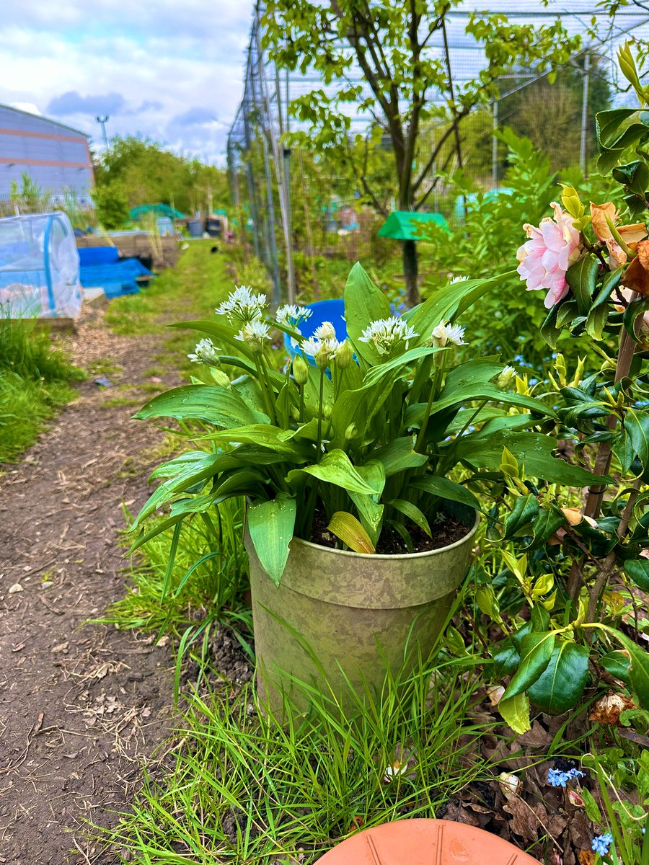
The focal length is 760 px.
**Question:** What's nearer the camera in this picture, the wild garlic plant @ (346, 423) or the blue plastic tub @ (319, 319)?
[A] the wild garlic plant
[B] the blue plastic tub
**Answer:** [A] the wild garlic plant

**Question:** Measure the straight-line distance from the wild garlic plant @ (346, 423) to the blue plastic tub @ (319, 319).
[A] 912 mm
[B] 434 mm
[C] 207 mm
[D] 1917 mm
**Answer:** [A] 912 mm

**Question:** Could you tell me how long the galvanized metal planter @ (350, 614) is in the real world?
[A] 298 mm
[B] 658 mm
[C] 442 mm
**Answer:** [A] 298 mm

